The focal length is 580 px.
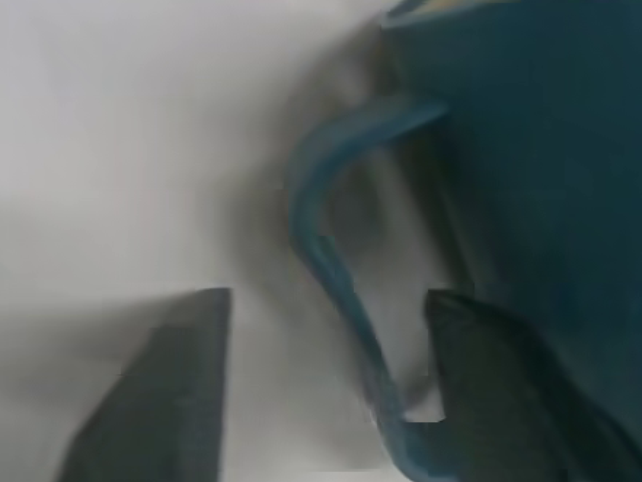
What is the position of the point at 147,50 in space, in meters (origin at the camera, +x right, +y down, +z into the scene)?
(-0.029, -0.031, 0.093)

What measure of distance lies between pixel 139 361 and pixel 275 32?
0.201ft

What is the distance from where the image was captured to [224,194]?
0.102 meters

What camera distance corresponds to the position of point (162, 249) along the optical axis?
0.099 m

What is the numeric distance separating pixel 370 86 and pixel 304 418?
0.068 meters

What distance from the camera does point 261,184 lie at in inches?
4.14

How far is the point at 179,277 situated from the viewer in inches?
3.97

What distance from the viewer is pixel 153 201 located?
9.6cm

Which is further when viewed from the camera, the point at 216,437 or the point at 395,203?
the point at 395,203

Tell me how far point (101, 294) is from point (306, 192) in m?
0.039

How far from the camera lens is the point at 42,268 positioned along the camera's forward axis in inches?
3.56

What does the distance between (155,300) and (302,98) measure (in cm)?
4.6

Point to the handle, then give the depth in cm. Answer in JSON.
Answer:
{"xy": [335, 289], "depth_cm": 9.7}

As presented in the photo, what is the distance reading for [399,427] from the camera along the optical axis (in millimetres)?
108

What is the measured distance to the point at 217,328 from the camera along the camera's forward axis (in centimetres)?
9.3

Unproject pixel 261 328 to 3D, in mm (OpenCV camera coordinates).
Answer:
(-12, 17, 109)
